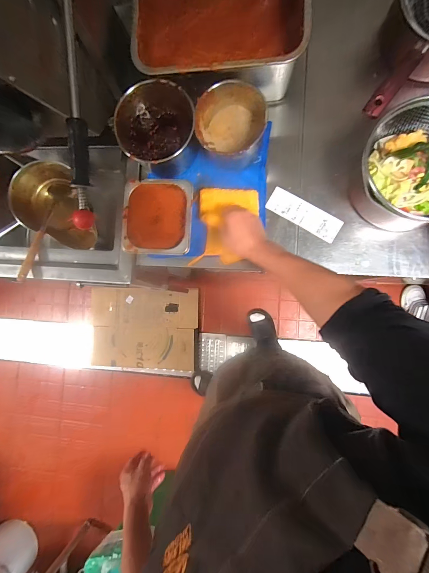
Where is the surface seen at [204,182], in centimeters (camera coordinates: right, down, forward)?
(-2.5, -25.8, 68.1)

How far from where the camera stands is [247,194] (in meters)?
0.621

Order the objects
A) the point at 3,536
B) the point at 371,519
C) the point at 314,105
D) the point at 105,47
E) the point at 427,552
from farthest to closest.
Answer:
the point at 3,536
the point at 314,105
the point at 105,47
the point at 371,519
the point at 427,552

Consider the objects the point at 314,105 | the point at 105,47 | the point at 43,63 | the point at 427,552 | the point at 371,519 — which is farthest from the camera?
the point at 314,105

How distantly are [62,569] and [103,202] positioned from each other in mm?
1698

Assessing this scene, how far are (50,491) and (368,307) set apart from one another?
2.108 meters

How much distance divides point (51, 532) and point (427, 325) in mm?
2205

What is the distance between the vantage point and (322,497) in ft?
0.645

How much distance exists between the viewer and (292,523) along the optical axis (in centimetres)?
19.4

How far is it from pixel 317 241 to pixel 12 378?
1.892m

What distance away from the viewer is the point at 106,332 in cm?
157.8

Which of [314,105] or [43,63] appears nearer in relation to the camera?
[43,63]

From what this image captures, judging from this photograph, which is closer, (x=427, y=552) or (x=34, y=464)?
(x=427, y=552)

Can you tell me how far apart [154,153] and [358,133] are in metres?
0.475

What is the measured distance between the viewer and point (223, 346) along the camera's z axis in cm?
147.2

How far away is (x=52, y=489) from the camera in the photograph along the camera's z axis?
1639 millimetres

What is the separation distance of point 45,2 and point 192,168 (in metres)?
0.358

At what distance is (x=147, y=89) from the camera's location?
62.0cm

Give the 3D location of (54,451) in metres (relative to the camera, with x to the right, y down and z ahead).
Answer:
(-0.979, 1.013, 1.685)

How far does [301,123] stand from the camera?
659 millimetres

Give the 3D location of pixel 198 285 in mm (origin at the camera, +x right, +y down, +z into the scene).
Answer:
(-85, -4, 1483)

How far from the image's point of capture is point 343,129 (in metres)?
0.642

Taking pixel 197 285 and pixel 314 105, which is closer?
pixel 314 105
